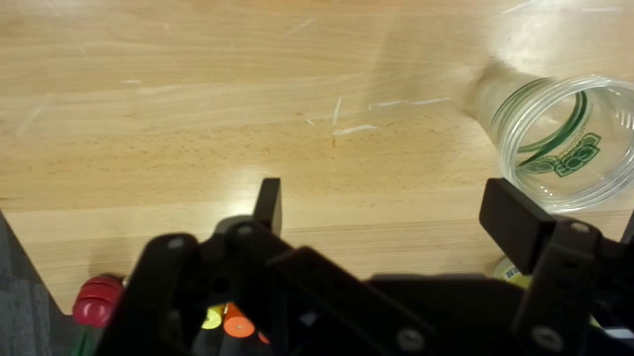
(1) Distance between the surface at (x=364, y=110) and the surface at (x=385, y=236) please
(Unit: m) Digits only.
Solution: 0.147
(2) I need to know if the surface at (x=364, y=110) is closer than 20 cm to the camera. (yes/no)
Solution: No.
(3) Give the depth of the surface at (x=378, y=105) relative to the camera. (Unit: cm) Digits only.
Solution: 34.0
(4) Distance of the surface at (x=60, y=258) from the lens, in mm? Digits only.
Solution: 432
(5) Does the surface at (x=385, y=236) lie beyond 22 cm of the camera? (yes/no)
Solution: Yes.
